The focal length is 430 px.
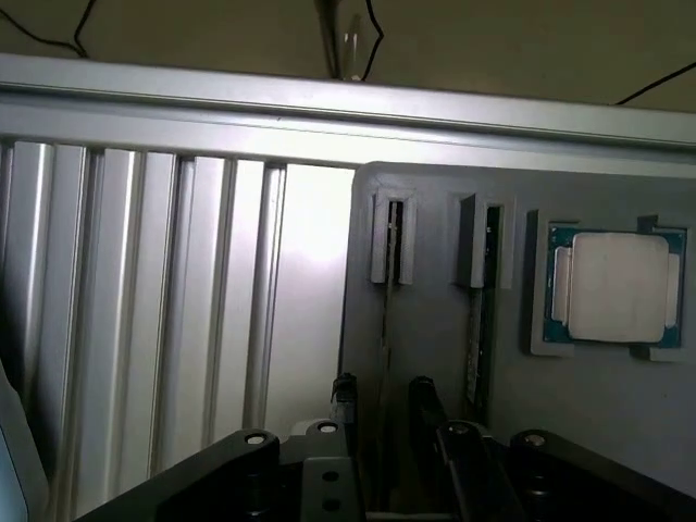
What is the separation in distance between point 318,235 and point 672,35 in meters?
1.300

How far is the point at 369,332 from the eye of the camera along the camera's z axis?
17.9cm

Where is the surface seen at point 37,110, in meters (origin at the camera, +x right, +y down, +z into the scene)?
(-0.135, -0.068, 0.185)

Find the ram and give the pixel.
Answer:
[384,293]

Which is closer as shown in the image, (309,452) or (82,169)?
(309,452)

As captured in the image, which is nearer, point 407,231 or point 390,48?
point 407,231

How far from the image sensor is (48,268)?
0.186 meters

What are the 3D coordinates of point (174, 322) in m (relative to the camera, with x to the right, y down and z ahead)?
(-0.076, 0.025, 0.189)

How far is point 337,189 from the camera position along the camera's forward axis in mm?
184

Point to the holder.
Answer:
(435, 233)

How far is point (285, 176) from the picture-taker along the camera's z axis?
0.610 feet

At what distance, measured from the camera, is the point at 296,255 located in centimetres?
18.5

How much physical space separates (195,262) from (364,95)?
103 mm

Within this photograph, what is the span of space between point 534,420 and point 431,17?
109.2cm

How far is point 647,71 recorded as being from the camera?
3.404 ft

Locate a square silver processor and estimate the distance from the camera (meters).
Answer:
(614, 288), 0.163 meters

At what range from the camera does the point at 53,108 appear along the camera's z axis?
0.613 ft

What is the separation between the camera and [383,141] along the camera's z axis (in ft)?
0.607

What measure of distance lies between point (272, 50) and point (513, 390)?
1.066 metres

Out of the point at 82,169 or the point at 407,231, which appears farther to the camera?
the point at 82,169
